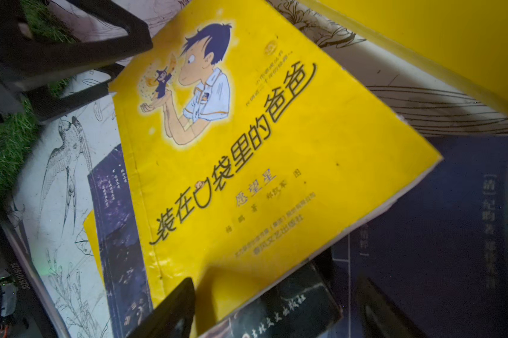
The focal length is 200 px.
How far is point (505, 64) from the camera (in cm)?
13.0
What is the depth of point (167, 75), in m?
0.159
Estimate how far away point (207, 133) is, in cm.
12.5
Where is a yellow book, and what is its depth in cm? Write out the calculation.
Pixel: (269, 155)
Endpoints: (140, 239), (336, 63)
Span in pixels = √((336 - 140)² + (239 - 63)²) = 263 px
Actual span ≈ 14.4 cm
Distance = focal length · actual span / span in pixels = 200 · 14.4 / 263 = 11.0 cm
